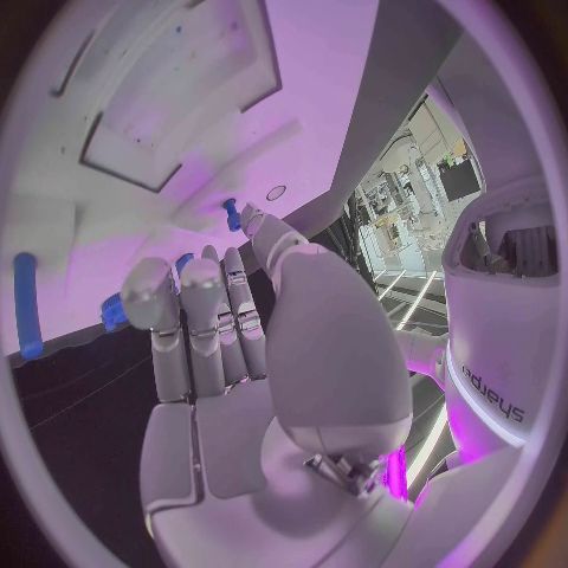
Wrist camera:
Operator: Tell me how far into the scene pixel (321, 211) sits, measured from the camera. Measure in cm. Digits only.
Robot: 33.8
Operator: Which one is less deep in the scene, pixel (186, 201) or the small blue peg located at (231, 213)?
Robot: pixel (186, 201)
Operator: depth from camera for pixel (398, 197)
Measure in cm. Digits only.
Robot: 238.9
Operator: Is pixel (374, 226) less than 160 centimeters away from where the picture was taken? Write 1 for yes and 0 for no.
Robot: 0
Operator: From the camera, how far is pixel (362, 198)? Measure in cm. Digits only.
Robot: 237.6
